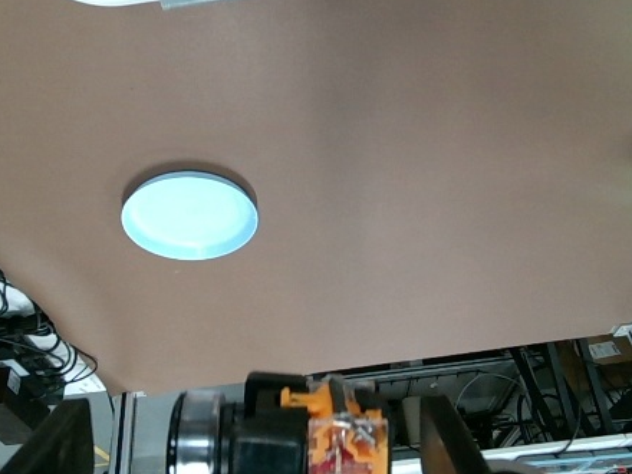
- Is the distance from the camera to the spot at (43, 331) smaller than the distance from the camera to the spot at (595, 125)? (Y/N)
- N
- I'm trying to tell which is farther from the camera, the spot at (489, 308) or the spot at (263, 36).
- the spot at (489, 308)
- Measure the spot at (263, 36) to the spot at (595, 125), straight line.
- 46.1 cm
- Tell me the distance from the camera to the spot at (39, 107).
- 60.2 cm
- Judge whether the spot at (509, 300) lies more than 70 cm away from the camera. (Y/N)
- Y
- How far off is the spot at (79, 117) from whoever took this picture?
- 62.0 cm
